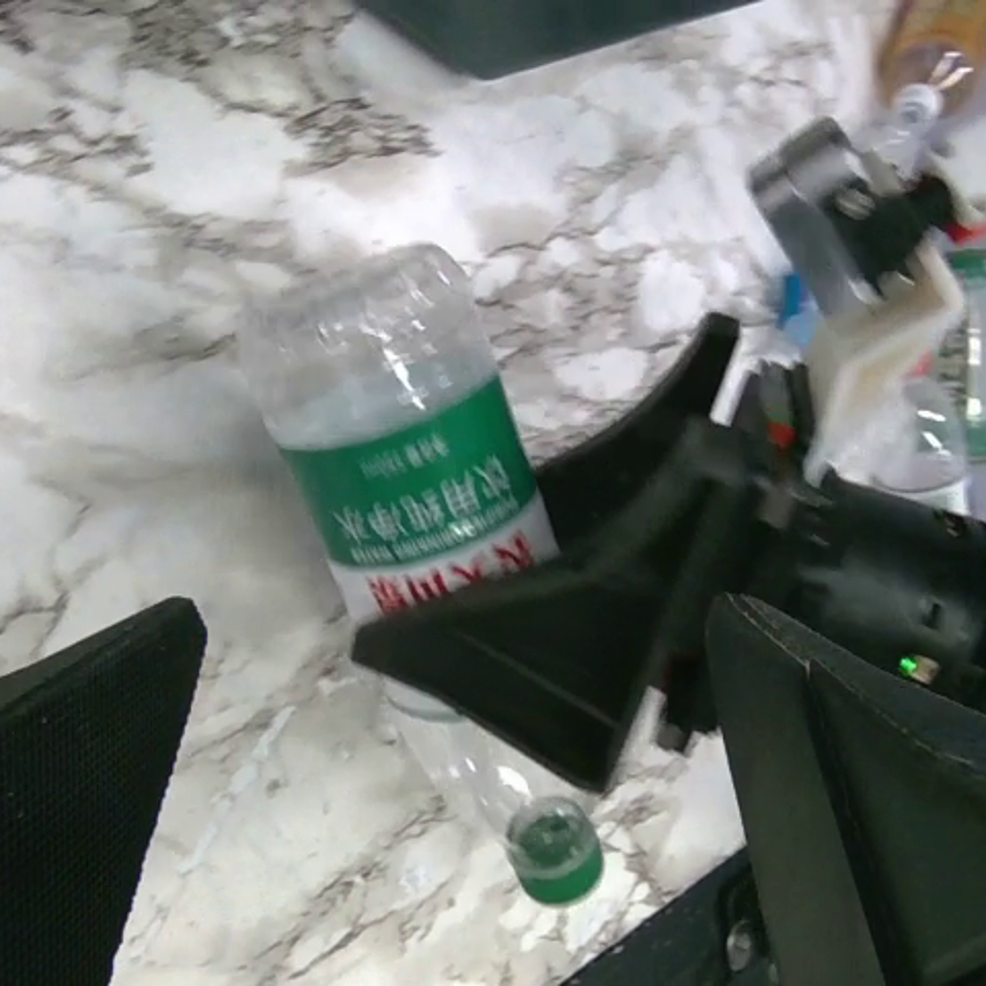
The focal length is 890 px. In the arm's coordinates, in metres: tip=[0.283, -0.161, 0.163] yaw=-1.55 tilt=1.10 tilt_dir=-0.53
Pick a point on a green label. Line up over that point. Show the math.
Green label: at (418, 491)
Going straight down, the gripper lands at: (79, 563)
Offset right in the image ≈ 0.048 m
Offset up in the image ≈ 0.021 m
Image right, in the arm's axes = (cos(yaw), sin(yaw)) = (cos(-1.55), sin(-1.55)) = (0.021, -1.000)
Image up, in the arm's axes = (-sin(yaw), cos(yaw)) = (1.000, 0.021)
Move = offset right · image right + offset up · image up = 0.048 · (0.021, -1.000) + 0.021 · (1.000, 0.021) = (0.022, -0.048) m
Goal = tip + move = (0.283, -0.161) + (0.022, -0.048) = (0.305, -0.209) m
Length of the move = √(0.022² + (-0.048)²) = 0.053 m
Already lined up (within 0.02 m)? 0.053 ≥ 0.02, so no
